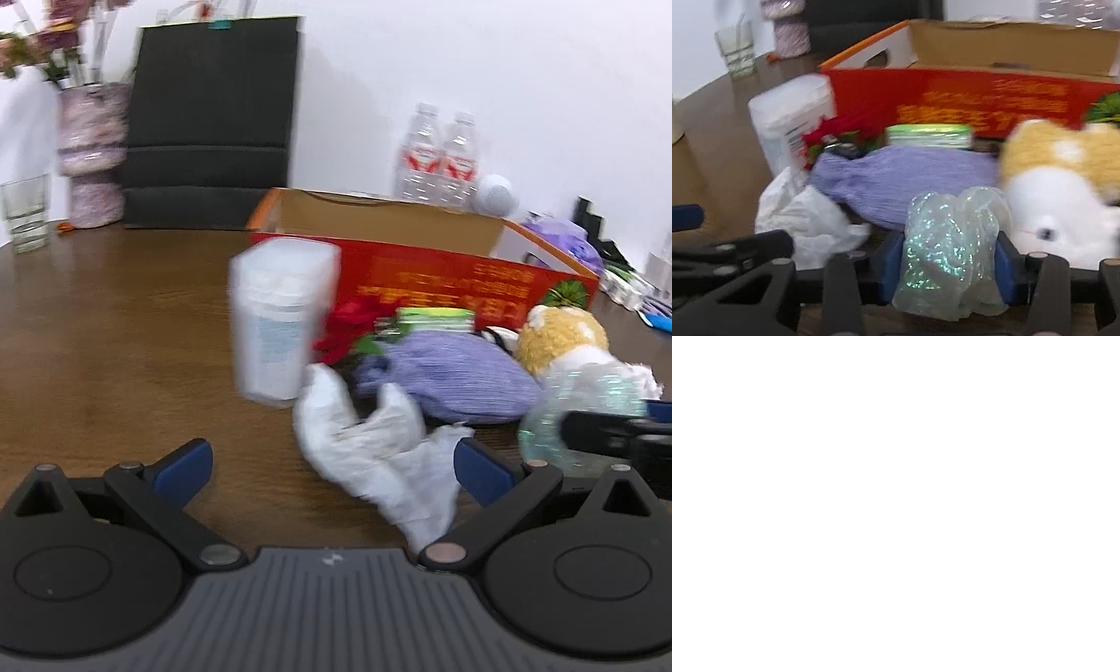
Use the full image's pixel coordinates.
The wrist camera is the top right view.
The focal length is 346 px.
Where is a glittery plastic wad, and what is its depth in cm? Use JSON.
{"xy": [951, 265], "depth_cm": 12.1}
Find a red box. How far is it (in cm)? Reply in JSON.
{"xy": [993, 98], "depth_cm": 28.5}
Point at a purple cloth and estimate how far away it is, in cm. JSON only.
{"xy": [910, 182], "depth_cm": 21.4}
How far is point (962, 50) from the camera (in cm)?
49.5
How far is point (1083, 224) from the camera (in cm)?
16.0
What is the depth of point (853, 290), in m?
0.07
